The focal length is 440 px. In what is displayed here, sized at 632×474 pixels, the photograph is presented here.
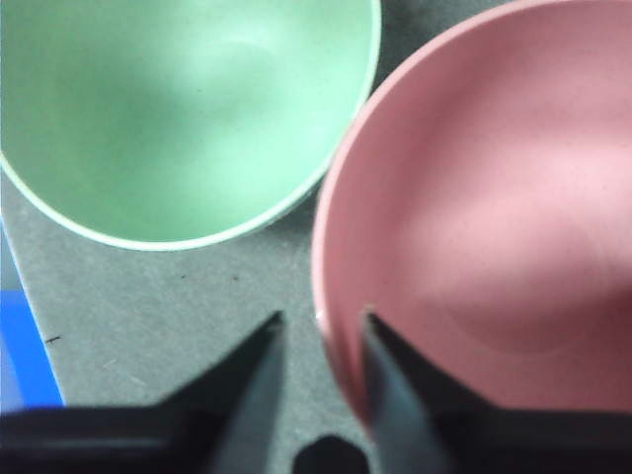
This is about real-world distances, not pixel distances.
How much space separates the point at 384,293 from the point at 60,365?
173 millimetres

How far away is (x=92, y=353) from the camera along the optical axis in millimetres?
224

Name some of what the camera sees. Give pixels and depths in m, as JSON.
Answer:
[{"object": "red bowl", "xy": [493, 197], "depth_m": 0.183}]

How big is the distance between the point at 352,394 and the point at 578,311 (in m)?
0.117

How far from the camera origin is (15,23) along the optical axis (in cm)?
16.1

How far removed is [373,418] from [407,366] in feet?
0.078

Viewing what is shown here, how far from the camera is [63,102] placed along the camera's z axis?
18.1cm

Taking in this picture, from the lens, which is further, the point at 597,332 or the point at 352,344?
the point at 597,332

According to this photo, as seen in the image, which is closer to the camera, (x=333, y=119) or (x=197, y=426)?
(x=197, y=426)

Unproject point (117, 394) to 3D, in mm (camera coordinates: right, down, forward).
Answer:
(-102, 79, 221)

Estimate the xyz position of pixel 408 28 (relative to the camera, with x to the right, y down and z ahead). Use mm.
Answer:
(39, -97, 209)

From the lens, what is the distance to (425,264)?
0.182 meters

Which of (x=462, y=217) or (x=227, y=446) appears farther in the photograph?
(x=462, y=217)

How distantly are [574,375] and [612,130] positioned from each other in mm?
89

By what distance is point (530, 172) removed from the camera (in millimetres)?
176

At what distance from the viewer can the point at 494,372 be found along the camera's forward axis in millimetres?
170

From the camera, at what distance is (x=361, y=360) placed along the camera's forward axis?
0.401 feet

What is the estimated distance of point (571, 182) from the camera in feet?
0.573
